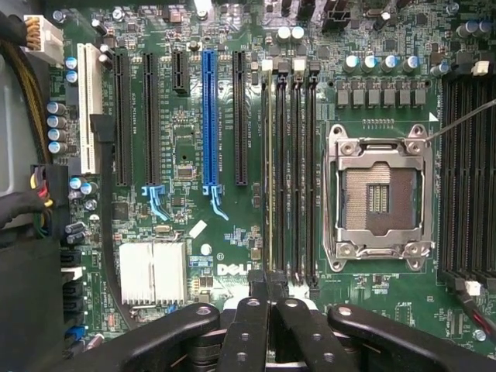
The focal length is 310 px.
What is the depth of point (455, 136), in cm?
21.0
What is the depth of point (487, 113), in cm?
21.1
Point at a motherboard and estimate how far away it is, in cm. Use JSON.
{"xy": [194, 148], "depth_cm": 21.6}
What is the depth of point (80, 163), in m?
0.21
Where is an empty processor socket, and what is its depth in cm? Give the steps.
Pixel: (380, 198)
Opposite edges: (377, 138), (377, 259)
Span in pixels = 259 - 138 = 121 px
Physical span: about 8.3 cm
Depth = focal length * physical span / span in pixels = 310 * 8.3 / 121 = 21.3 cm
